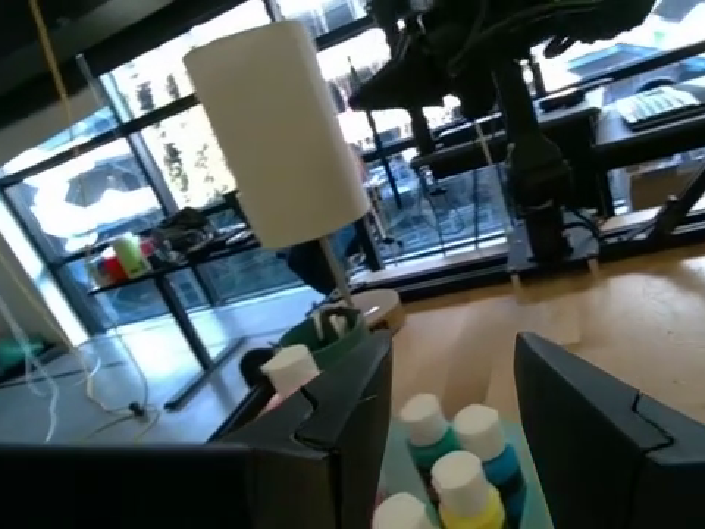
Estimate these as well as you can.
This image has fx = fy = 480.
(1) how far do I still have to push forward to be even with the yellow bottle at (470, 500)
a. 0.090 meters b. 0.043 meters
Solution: a
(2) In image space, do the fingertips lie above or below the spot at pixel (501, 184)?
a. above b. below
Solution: b
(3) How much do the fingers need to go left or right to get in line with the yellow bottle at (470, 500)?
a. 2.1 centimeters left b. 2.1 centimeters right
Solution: b
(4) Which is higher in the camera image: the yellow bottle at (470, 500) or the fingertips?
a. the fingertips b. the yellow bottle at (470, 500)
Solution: a
